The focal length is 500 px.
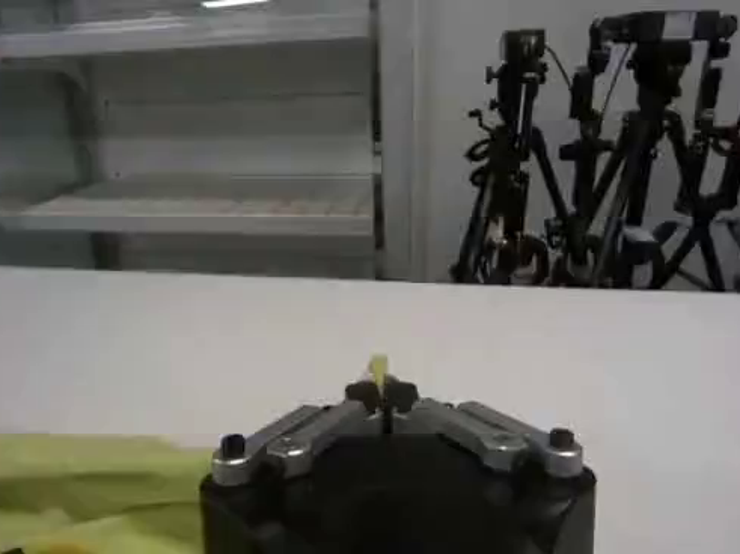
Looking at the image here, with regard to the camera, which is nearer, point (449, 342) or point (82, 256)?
point (449, 342)

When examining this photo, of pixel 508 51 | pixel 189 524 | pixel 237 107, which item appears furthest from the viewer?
pixel 237 107

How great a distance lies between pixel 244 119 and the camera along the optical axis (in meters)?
1.336

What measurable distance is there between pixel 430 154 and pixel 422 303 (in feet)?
3.287

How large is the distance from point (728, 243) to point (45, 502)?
1581 mm

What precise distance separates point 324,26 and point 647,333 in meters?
0.752

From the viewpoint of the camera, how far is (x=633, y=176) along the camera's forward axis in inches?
38.80

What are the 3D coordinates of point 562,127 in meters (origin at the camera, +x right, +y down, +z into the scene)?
(0.515, -0.399, 1.336)

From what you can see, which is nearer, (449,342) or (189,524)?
(189,524)

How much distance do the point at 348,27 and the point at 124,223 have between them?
24.55 inches

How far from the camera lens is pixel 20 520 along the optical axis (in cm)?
26.5

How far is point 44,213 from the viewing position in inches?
45.06

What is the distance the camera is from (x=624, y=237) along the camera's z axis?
105.7 centimetres

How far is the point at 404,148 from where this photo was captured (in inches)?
47.74

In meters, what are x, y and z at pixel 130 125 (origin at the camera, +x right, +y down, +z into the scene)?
(-0.670, -0.422, 1.395)

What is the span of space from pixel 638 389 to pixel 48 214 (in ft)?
4.010

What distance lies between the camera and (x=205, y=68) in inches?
51.42

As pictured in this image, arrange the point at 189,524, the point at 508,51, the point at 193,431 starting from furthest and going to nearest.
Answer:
1. the point at 508,51
2. the point at 193,431
3. the point at 189,524

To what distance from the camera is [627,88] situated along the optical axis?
4.191 ft

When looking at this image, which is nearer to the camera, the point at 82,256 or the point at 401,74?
the point at 401,74

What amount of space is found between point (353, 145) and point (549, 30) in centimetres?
58.9

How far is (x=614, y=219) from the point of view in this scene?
0.999 metres

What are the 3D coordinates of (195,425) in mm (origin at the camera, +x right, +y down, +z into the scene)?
(-118, 100, 335)
